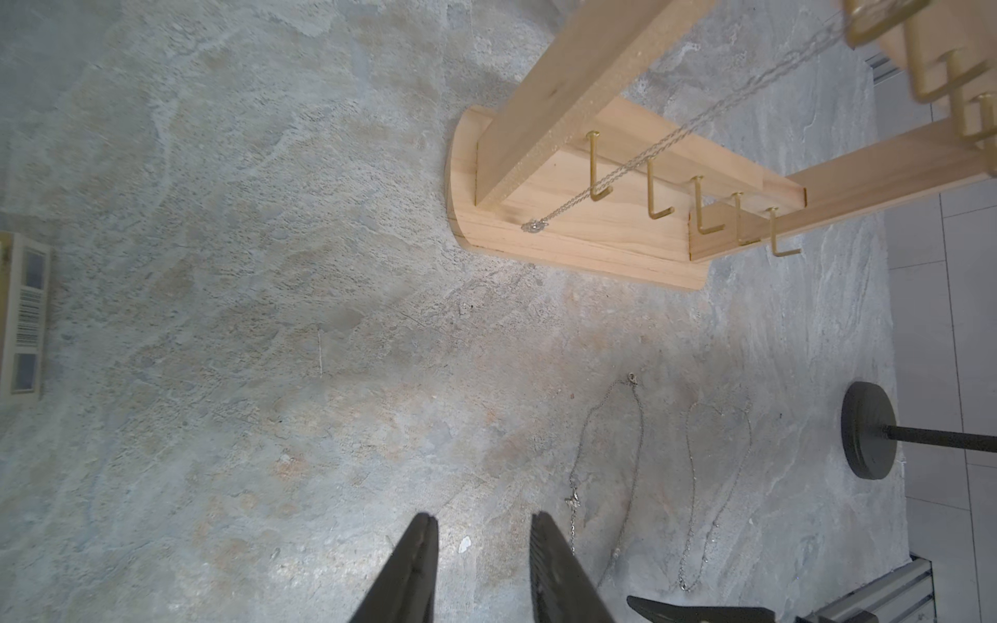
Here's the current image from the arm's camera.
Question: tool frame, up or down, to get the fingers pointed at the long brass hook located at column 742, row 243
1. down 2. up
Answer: 2

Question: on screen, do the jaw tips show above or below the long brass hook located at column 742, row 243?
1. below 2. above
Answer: 1

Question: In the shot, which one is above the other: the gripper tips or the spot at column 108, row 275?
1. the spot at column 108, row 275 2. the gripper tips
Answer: 1

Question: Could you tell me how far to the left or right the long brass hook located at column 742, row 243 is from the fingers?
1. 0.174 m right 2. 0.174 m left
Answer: 1

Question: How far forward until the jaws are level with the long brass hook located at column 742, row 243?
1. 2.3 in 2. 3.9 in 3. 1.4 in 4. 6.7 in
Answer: 4

